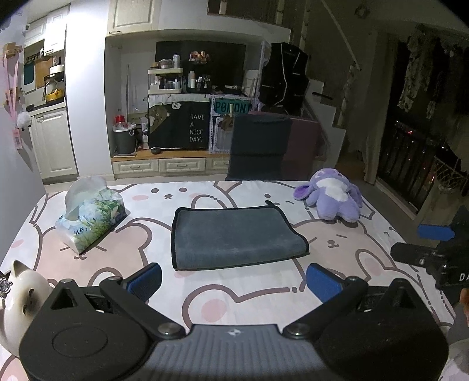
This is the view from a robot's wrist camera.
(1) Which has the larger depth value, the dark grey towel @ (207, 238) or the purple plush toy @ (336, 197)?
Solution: the purple plush toy
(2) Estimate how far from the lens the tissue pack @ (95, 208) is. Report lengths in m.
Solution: 0.421 m
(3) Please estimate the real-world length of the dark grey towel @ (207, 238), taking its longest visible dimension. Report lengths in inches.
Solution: 11.5 in
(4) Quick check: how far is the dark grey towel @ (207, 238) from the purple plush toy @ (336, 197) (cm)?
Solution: 38.4 cm
